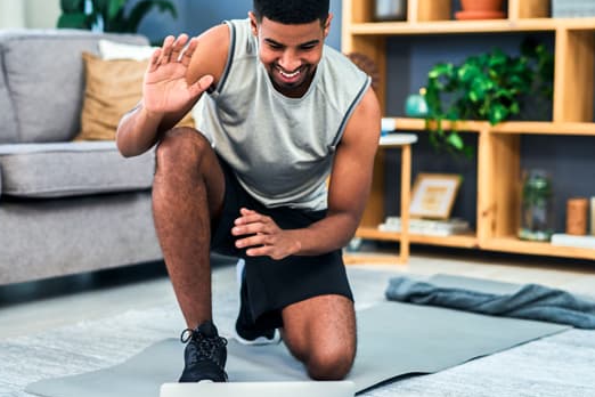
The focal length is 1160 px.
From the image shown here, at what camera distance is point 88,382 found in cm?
234

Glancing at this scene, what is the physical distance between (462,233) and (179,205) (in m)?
2.43

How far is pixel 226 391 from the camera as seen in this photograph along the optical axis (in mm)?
1708

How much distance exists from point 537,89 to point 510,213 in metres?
0.48

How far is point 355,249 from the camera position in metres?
4.60

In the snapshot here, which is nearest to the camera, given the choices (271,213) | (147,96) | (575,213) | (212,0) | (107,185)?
(147,96)

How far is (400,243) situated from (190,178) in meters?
2.46

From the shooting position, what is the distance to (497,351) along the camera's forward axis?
2777 mm

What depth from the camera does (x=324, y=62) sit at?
231cm

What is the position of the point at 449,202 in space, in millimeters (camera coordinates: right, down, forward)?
(596, 16, 4553)

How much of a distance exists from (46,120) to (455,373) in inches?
76.6

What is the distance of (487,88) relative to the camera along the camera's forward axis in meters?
4.27

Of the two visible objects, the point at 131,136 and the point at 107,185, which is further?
the point at 107,185

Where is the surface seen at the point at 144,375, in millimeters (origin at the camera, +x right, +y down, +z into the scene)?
(-321, 371, 2405)

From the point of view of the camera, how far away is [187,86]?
6.82ft

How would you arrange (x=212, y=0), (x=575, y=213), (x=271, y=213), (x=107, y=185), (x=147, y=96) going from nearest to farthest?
(x=147, y=96) < (x=271, y=213) < (x=107, y=185) < (x=575, y=213) < (x=212, y=0)

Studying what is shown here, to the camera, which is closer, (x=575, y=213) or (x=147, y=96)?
(x=147, y=96)

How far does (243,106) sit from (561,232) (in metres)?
2.46

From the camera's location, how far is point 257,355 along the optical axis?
263 cm

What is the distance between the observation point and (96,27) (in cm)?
495

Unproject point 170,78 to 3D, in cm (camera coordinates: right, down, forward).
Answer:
(-23, -21, 206)

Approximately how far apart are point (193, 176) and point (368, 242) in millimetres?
2666
